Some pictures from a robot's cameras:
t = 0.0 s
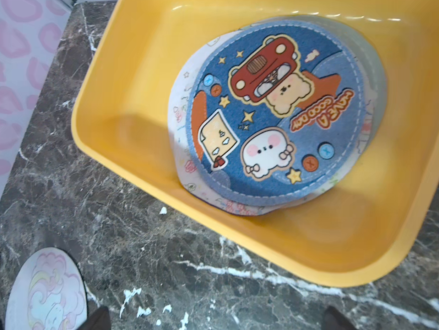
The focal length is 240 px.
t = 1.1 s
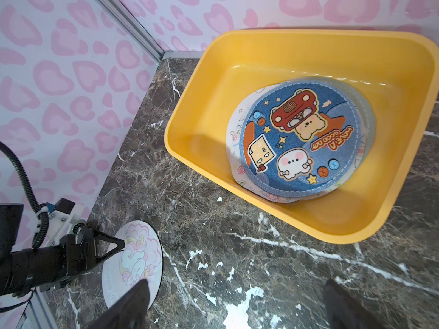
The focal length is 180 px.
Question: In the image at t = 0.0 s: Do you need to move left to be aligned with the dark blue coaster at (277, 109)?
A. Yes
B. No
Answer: B

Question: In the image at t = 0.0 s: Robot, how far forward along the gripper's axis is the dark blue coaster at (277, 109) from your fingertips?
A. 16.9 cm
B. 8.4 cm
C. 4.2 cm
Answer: A

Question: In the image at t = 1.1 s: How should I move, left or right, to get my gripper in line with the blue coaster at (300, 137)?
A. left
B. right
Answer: B

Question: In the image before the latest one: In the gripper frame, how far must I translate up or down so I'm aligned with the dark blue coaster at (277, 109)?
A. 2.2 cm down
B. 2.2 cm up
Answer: B

